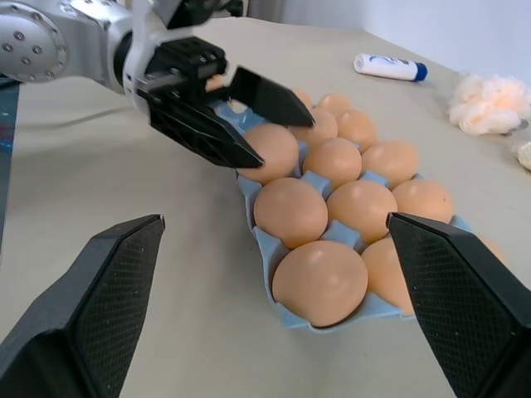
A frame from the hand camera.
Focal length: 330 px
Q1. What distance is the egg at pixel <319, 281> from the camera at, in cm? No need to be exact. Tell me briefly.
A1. Seen from the camera, the egg at pixel <319, 281> lies at a depth of 16 centimeters.

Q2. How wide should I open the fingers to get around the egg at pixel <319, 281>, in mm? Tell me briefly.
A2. The egg at pixel <319, 281> is roughly 43 millimeters across.

